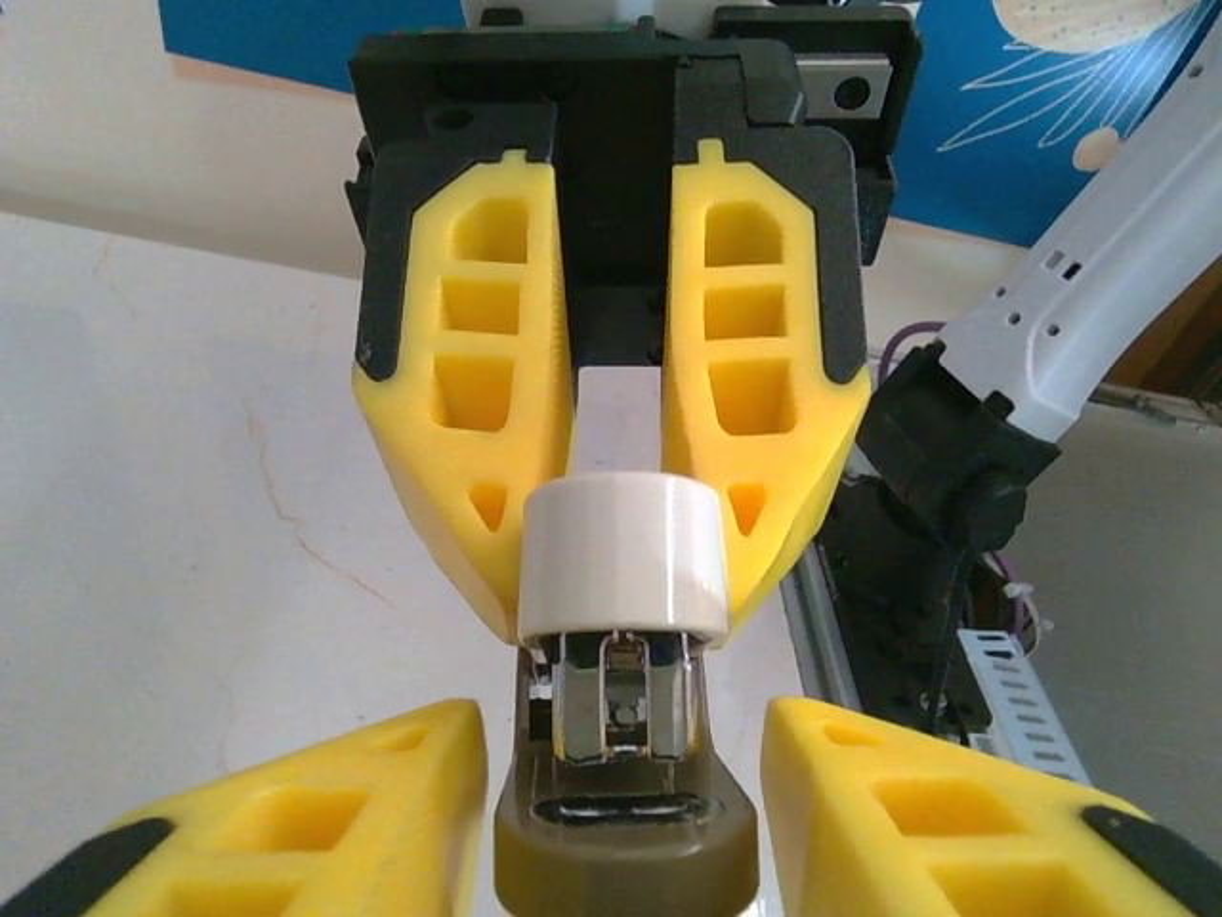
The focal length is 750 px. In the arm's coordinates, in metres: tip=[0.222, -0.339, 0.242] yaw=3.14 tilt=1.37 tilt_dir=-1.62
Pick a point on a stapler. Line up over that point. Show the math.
Stapler: pixel (629, 554)
Going straight down, the gripper lands at: (624, 736)
Offset right in the picture: about -0.006 m
Offset up in the picture: about -0.001 m
Picture right, in the arm's axes = (cos(yaw), sin(yaw)) = (cos(3.14), sin(3.14)) = (-1.000, 0.002)
Picture up, in the arm's axes = (-sin(yaw), cos(yaw)) = (-0.002, -1.000)
Move = offset right * picture right + offset up * picture up = -0.006 * (-1.000, 0.002) + (-0.001) * (-0.002, -1.000) = (0.006, 0.001) m
Goal = tip + move = (0.222, -0.339) + (0.006, 0.001) = (0.228, -0.338) m
Length of the move = sqrt(0.006^2 + 0.001^2) = 0.006 m
Lined up already (within 0.02 m)? 0.006 < 0.02, so yes
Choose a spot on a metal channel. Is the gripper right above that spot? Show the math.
Metal channel: pixel (621, 698)
Going straight down, the gripper lands at: (624, 736)
Offset right in the picture: about -0.004 m
Offset up in the picture: about -0.008 m, ignoring height (the point only appears above the landing spot because of the viewpoint)
Picture right, in the arm's axes = (cos(yaw), sin(yaw)) = (cos(3.14), sin(3.14)) = (-1.000, 0.002)
Picture up, in the arm's axes = (-sin(yaw), cos(yaw)) = (-0.002, -1.000)
Move = offset right * picture right + offset up * picture up = -0.004 * (-1.000, 0.002) + (-0.008) * (-0.002, -1.000) = (0.004, 0.008) m
Goal = tip + move = (0.222, -0.339) + (0.004, 0.008) = (0.226, -0.331) m
Length of the move = sqrt(0.004^2 + 0.008^2) = 0.009 m
Lined up (within 0.02 m)? 0.009 < 0.02, so yes
